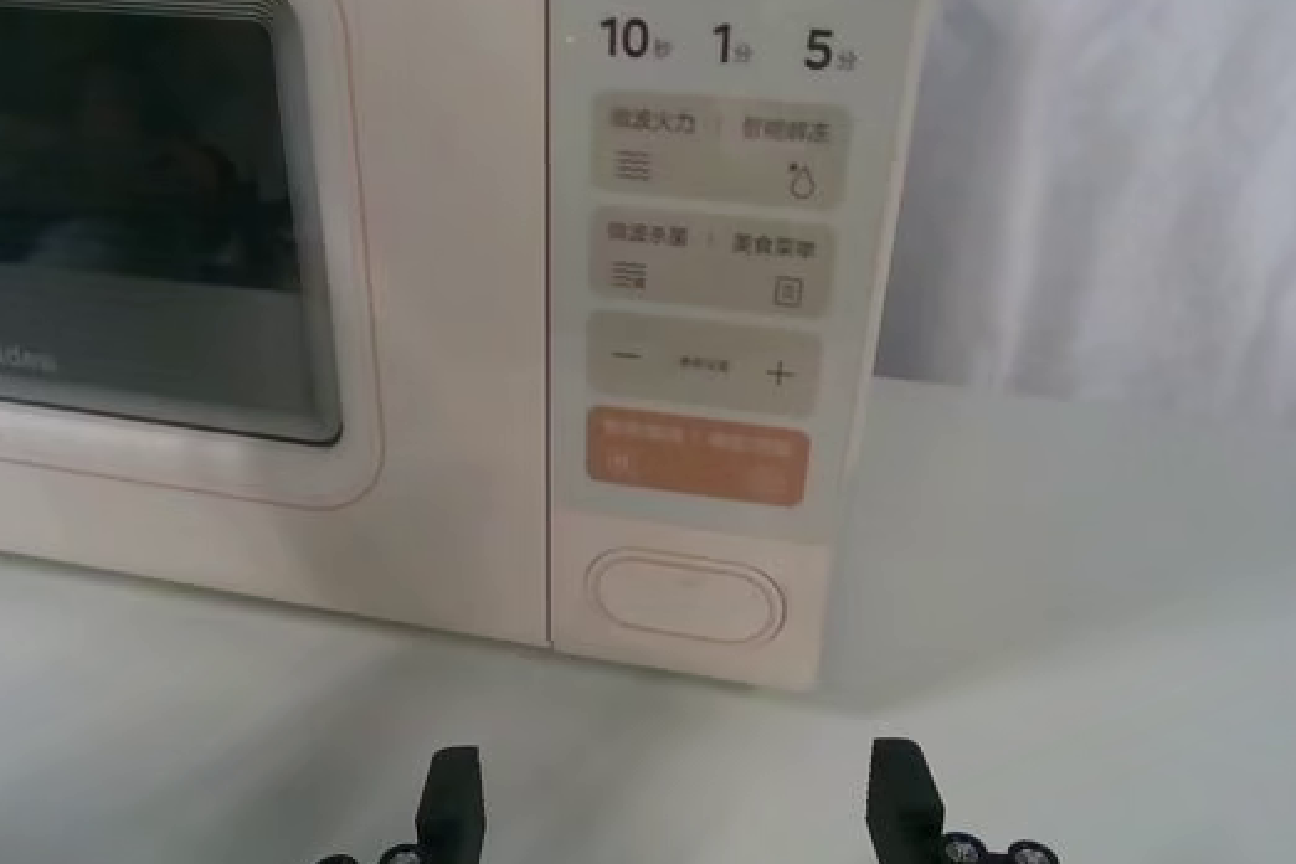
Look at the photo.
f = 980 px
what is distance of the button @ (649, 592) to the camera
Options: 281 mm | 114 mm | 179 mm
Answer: 281 mm
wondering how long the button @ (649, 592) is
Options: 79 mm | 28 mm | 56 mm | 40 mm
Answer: 56 mm
